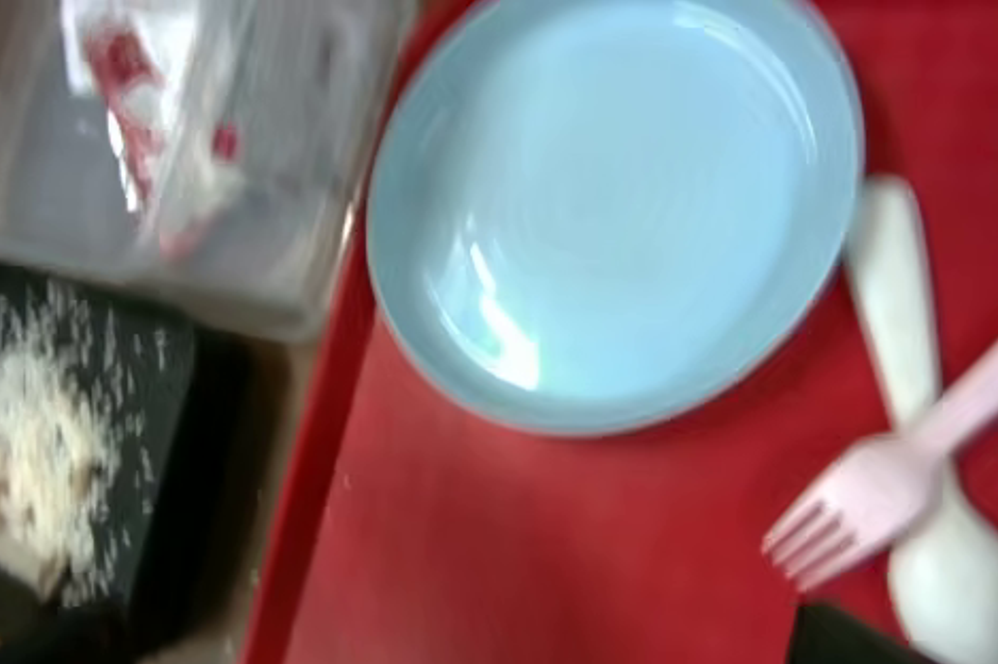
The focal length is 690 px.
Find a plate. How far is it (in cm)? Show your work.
Position in the image: (620, 160)
Edges: (369, 213), (852, 213)
Size in pixels = 852 - 369 = 483 px
True size ≈ 18.1 cm
Depth = focal length * true size / size in pixels = 690 * 18.1 / 483 = 25.9 cm
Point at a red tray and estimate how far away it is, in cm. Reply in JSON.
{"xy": [530, 611], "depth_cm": 26.4}
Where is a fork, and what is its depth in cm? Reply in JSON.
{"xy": [871, 494], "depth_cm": 20.3}
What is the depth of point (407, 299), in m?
0.29
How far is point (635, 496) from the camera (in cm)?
25.3
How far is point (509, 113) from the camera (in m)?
0.29
